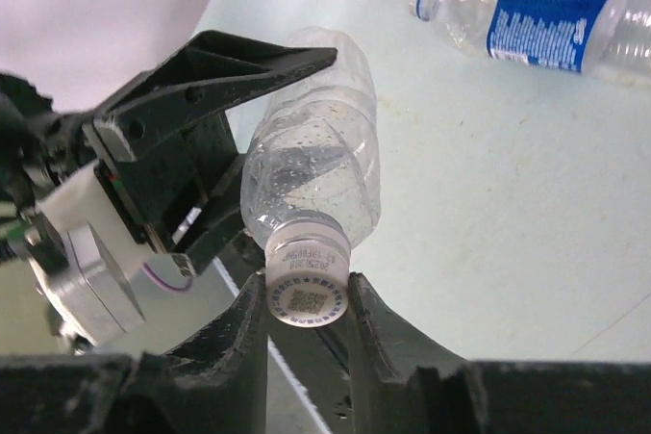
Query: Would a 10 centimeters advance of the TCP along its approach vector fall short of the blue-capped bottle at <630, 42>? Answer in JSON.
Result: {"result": true}
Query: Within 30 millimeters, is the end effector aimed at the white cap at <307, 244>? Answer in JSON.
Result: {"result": true}
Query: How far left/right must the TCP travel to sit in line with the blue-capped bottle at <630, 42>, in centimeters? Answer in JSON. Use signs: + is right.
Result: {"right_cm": 21.1}
